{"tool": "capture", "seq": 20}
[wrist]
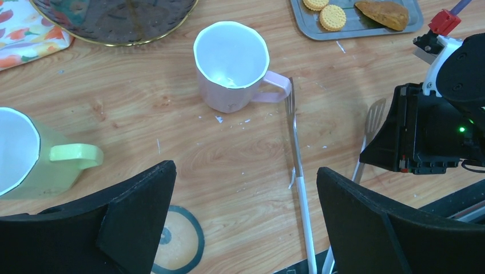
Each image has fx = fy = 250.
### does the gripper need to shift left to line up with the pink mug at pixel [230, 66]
Yes.

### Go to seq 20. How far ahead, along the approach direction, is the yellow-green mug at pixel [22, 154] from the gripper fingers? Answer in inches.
3.2

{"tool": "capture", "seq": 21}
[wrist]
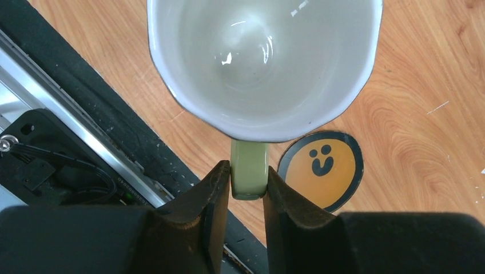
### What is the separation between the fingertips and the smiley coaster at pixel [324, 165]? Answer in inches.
4.3

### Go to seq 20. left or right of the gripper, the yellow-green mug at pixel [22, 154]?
left

